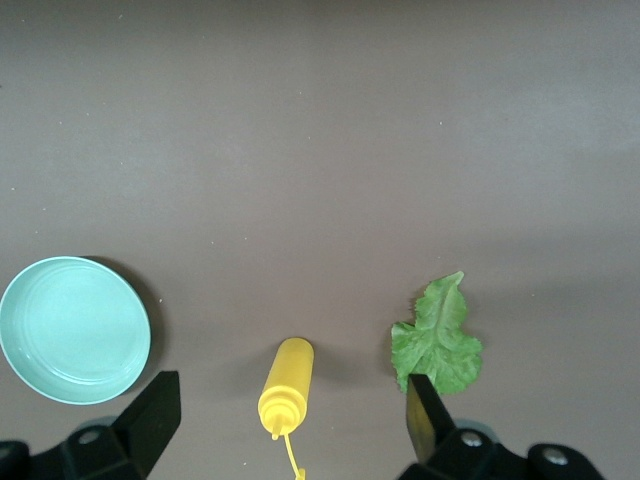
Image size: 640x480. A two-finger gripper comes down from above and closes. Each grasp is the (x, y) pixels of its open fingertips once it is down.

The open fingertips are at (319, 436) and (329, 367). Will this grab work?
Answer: No

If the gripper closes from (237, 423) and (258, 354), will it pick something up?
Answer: No

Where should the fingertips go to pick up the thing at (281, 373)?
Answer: [[240, 398], [324, 418]]

